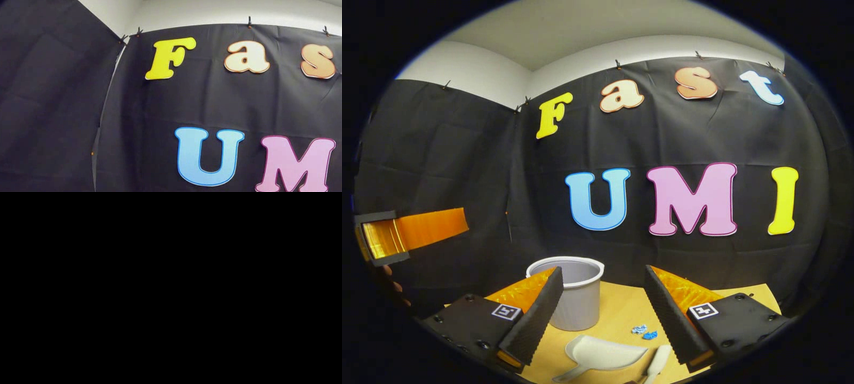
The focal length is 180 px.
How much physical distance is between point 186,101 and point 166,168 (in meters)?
0.33

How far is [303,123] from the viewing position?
0.49m

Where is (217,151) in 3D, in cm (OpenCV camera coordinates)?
(17.2, 23.2, 59.6)

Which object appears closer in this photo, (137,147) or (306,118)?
(306,118)

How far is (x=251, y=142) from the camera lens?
1.826ft

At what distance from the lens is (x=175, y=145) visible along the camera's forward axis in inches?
26.46

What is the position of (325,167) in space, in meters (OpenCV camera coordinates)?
(0.553, 0.272, 0.396)

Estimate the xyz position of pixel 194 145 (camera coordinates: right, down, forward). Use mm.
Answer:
(88, 216, 638)

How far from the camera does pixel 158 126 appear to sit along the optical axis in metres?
0.73

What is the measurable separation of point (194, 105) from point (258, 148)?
31.4cm

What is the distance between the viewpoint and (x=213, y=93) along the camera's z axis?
0.68 m

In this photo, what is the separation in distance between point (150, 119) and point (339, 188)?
88.2 cm

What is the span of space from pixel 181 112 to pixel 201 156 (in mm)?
217

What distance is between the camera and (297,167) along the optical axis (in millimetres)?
445

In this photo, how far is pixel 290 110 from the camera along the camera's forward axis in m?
0.53

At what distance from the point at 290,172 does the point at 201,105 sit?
0.46 metres

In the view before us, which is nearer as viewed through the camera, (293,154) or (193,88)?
(293,154)

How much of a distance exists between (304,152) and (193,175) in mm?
437

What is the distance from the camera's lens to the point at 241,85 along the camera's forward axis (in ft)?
2.15

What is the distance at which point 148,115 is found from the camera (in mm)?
774

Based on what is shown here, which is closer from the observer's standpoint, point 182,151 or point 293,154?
point 293,154
